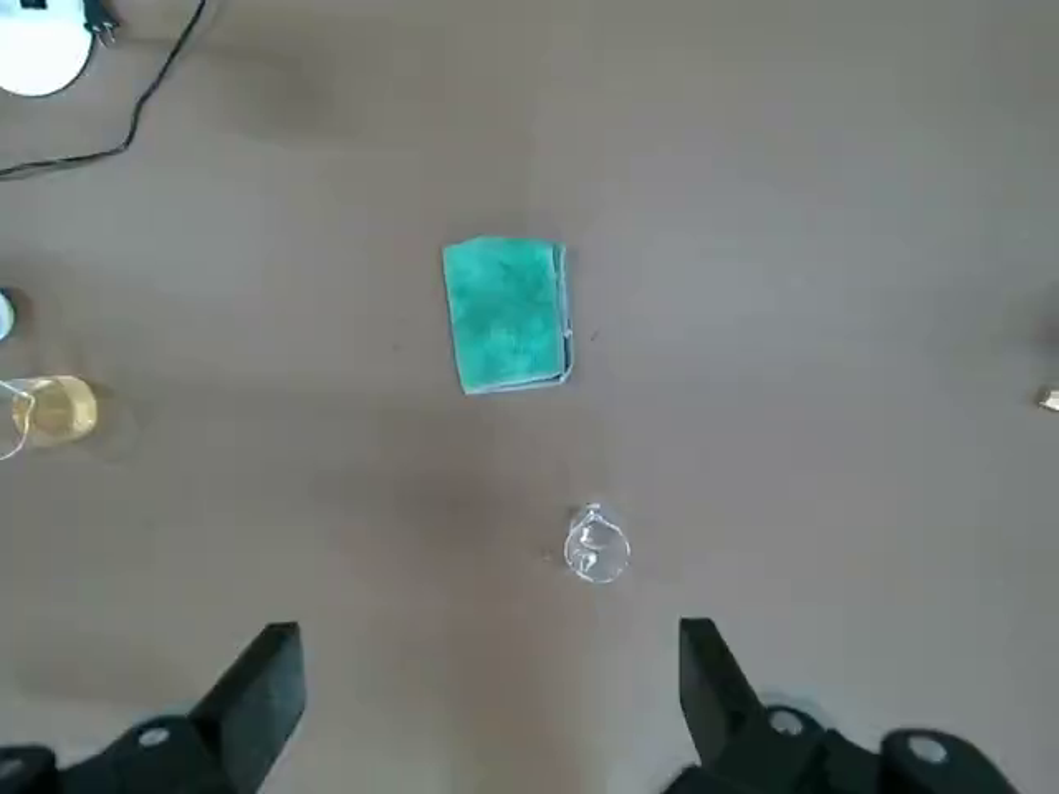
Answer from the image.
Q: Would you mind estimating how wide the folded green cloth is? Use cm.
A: 11.7cm
